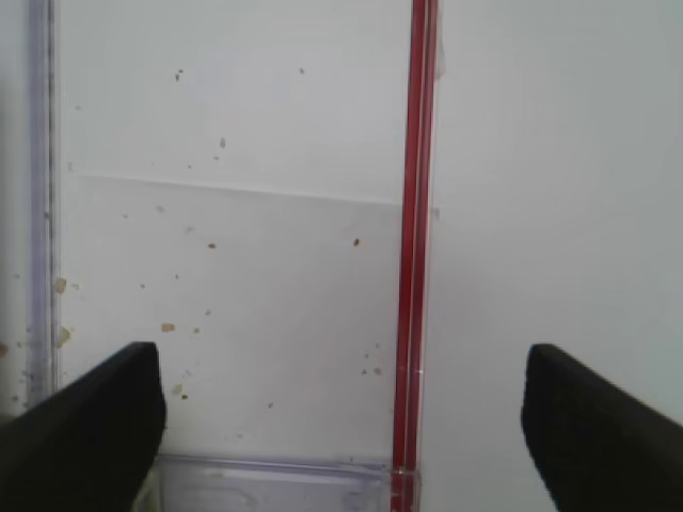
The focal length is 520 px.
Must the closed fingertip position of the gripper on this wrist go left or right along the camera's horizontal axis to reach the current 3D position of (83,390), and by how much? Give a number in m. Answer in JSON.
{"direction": "left", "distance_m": 0.046}

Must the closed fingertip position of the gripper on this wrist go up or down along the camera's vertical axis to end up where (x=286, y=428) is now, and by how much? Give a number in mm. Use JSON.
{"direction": "down", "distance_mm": 51}

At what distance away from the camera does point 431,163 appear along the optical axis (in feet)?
0.72

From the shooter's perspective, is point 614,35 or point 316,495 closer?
point 614,35

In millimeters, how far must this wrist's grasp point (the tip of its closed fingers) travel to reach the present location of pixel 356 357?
111

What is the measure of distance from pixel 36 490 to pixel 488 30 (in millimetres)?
213

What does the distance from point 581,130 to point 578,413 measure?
15.3 cm

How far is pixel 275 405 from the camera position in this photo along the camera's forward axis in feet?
0.76

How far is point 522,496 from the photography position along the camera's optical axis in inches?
8.99

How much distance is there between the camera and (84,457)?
87mm

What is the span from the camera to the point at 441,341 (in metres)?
0.23

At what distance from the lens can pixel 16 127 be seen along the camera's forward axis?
0.23 m

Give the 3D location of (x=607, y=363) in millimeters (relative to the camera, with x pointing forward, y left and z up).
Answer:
(221, -111, -52)

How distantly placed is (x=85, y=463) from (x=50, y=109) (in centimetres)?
19.1

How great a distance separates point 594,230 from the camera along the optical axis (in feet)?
0.71

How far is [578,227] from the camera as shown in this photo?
218 mm

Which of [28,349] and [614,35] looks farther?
[28,349]

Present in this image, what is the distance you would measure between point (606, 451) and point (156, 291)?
0.19m

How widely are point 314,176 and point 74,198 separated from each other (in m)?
0.11

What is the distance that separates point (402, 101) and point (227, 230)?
94 mm

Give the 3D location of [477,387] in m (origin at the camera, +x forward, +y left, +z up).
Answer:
(0.226, -0.057, -0.064)

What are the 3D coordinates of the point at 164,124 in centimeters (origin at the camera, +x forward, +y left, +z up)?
(22.7, 7.8, 5.0)

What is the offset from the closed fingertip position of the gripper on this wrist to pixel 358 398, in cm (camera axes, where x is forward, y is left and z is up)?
(11.1, -0.6, -3.7)

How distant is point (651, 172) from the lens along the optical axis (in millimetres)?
215

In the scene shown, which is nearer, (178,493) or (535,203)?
(535,203)
